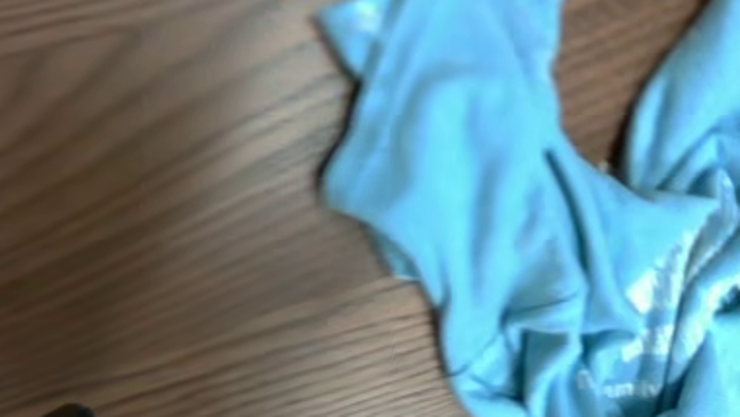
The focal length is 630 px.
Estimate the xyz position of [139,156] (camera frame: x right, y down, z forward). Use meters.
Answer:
(-0.086, -0.019, 0.239)

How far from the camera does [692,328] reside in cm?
28.1

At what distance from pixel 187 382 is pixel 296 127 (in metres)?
0.110

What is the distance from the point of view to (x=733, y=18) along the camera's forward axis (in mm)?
270

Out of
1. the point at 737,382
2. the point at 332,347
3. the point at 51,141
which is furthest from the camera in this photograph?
the point at 737,382

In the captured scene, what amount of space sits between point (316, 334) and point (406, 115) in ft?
0.318

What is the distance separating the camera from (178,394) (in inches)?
9.97

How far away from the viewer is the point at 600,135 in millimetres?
278

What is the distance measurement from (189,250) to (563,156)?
150 millimetres

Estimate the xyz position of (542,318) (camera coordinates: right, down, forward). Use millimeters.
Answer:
(70, 45, 254)

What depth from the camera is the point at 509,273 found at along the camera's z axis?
254 millimetres

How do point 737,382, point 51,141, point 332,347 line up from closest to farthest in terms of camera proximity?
point 51,141
point 332,347
point 737,382

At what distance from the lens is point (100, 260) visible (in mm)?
241

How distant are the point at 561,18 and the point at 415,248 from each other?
11.8cm

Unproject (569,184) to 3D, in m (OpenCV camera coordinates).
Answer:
(0.079, -0.010, 0.248)

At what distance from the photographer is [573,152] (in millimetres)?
248

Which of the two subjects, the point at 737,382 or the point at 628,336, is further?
the point at 737,382

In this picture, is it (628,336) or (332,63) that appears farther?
(628,336)

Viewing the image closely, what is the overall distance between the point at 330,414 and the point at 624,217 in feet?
0.485

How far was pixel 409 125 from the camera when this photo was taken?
236 mm

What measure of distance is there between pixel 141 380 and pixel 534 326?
6.25 inches

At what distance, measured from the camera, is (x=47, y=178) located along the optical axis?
0.765ft

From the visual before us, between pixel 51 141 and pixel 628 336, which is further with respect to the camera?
pixel 628 336
